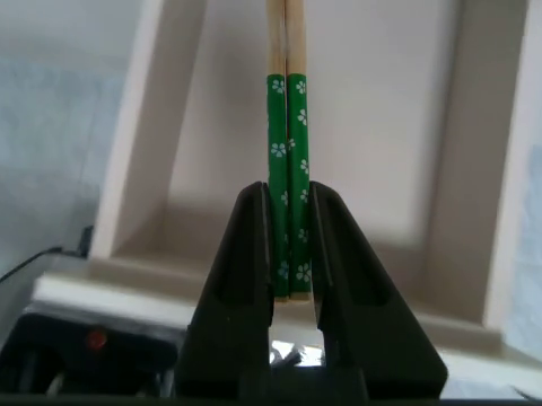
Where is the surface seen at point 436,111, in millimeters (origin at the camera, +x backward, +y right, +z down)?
(-480, 213, -119)

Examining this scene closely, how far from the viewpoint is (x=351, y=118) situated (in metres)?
0.48

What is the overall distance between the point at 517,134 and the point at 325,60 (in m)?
0.25

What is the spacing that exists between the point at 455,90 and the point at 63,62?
0.70 m

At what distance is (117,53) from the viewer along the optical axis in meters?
0.63

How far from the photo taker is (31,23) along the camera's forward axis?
56.2cm

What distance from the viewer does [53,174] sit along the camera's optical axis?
0.84 meters

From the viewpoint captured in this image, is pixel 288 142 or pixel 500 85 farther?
pixel 500 85

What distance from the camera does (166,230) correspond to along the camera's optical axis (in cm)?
45.3

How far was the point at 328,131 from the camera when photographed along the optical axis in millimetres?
474

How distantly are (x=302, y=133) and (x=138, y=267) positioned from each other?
254 millimetres

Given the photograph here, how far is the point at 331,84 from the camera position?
480 millimetres

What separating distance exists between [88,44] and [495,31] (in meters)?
0.59

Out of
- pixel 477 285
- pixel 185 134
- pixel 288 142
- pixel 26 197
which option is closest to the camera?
pixel 288 142

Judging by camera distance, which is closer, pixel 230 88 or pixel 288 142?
pixel 288 142

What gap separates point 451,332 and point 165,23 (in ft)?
1.23

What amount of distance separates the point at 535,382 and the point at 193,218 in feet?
1.19

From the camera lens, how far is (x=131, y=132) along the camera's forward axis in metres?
0.33

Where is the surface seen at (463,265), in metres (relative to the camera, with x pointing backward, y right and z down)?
(-0.367, 0.189, 0.062)

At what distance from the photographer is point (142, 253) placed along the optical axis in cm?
39.2

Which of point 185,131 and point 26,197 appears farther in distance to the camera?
point 26,197

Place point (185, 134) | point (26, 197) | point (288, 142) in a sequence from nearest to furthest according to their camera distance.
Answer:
point (288, 142), point (185, 134), point (26, 197)

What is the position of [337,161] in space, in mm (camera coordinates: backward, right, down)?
(-470, 83, -52)
